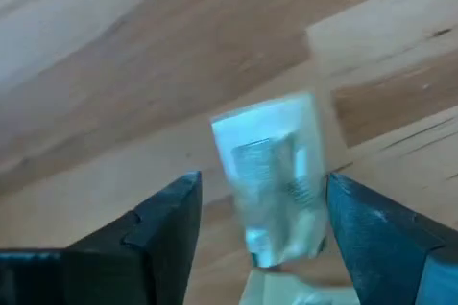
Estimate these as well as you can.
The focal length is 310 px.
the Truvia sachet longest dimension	59 millimeters
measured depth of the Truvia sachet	104 millimeters
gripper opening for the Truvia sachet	33 millimeters
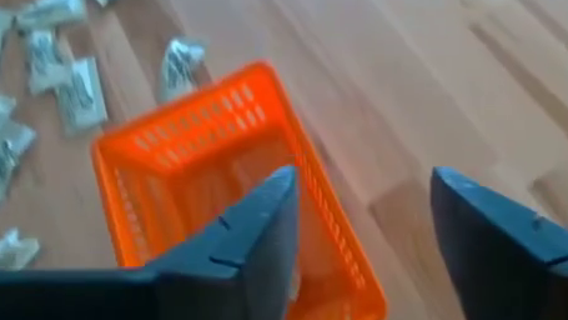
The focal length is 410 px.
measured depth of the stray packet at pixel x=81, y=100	308 millimeters
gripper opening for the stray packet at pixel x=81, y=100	36 millimeters
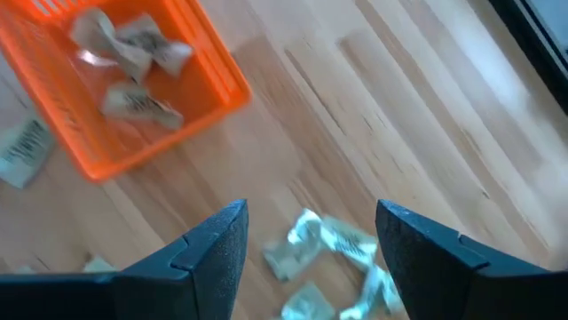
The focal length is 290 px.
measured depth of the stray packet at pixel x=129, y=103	221 millimeters
